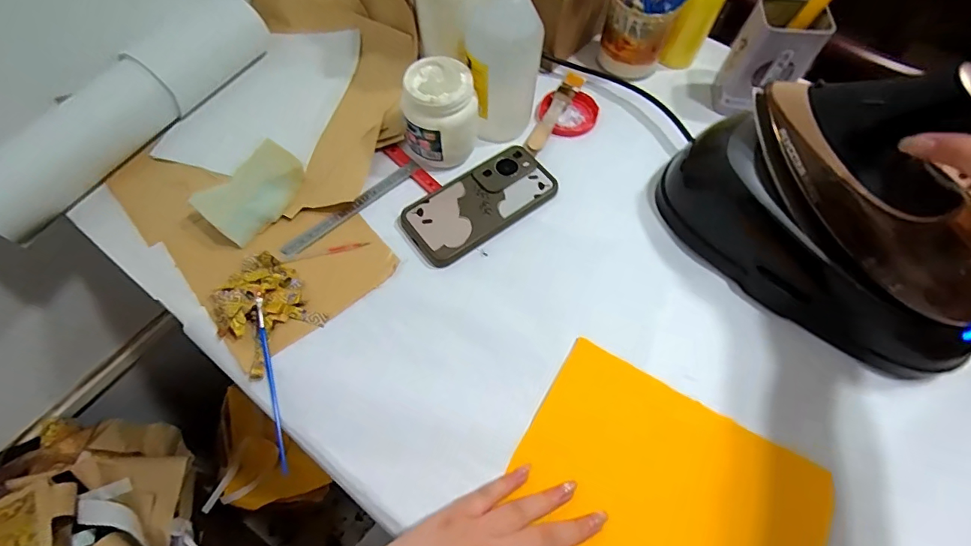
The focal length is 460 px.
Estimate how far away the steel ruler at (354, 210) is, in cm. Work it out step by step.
Edge pixels: (280, 255), (416, 164)
Actual span across the line of sight ~ 17.3 cm
Apparent span = sqrt((416 - 280)**2 + (255 - 164)**2) = 164 px
Distance from the camera = focal length * actual span / apparent span = 460 * 17.3 / 164 = 48.5 cm
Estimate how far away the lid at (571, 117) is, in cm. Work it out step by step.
Edge pixels: (535, 113), (599, 113)
Actual span across the line of sight ~ 7.6 cm
Apparent span = 599 - 535 = 64 px
Distance from the camera = focal length * actual span / apparent span = 460 * 7.6 / 64 = 54.6 cm
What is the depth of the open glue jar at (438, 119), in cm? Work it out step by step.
Edge pixels: (438, 56), (438, 170)
Actual span across the line of sight ~ 12.0 cm
Apparent span = 170 - 56 = 114 px
Distance from the camera = focal length * actual span / apparent span = 460 * 12.0 / 114 = 48.4 cm
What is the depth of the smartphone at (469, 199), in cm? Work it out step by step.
Edge pixels: (414, 245), (540, 163)
Actual span across the line of sight ~ 15.9 cm
Apparent span = sqrt((540 - 414)**2 + (245 - 163)**2) = 150 px
Distance from the camera = focal length * actual span / apparent span = 460 * 15.9 / 150 = 48.8 cm
